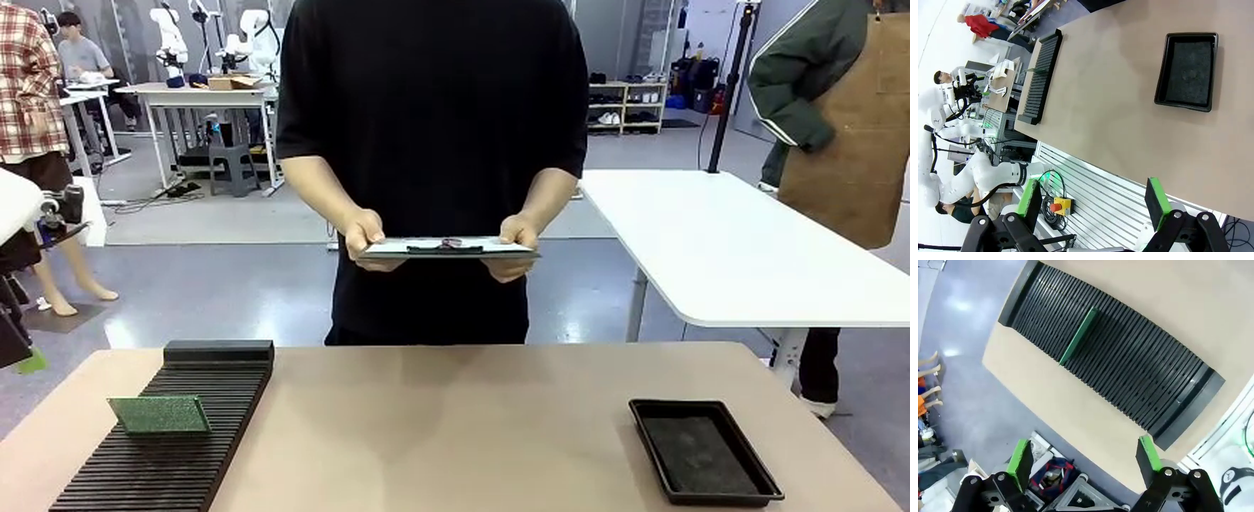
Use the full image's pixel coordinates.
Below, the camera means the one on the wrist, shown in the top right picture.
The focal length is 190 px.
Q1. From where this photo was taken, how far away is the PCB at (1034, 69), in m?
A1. ~0.915m

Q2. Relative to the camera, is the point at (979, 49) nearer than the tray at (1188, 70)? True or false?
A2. false

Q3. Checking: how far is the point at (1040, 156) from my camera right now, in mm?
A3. ~1102mm

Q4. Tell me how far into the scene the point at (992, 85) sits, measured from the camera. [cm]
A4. ~233.9cm

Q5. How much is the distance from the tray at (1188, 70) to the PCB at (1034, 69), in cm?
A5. ~75.2cm

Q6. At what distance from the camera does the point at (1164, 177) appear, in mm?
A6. ~402mm

